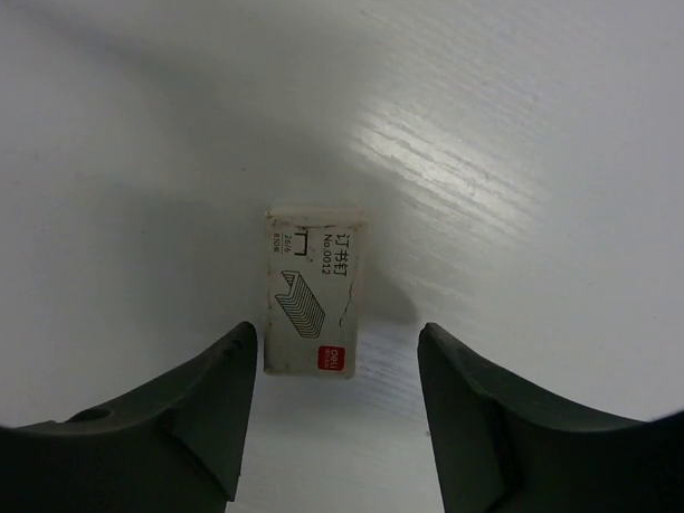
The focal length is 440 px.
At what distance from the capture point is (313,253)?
13.1cm

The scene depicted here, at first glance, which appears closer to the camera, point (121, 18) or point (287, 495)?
point (121, 18)

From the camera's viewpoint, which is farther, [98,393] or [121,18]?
[98,393]

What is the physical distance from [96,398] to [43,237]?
60mm

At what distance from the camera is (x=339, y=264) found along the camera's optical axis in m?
0.132

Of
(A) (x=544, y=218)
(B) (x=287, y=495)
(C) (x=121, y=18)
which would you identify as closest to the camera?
(C) (x=121, y=18)

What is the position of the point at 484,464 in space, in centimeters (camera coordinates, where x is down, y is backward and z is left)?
(3.8, -7.9, -2.6)

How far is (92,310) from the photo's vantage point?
0.146m

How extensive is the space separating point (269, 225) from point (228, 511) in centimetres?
7.6

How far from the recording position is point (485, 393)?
0.083 m

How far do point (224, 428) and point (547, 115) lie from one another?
13.1 centimetres

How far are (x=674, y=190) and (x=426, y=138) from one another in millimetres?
89

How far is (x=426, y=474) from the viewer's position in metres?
0.176

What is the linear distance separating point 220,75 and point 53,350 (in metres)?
0.109

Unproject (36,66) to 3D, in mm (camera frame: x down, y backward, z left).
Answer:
(-54, -124, 87)

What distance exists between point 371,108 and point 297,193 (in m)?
0.034

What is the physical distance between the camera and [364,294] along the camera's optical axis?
151 millimetres

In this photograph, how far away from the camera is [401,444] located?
0.560 feet

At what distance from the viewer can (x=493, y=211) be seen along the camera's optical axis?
0.479ft

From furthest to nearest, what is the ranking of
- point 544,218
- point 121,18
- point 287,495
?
point 287,495 > point 544,218 > point 121,18

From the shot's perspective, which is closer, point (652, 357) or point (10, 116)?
point (10, 116)

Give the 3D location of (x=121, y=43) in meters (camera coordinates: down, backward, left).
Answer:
(-0.060, -0.124, 0.062)

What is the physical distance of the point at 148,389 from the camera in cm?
8.9
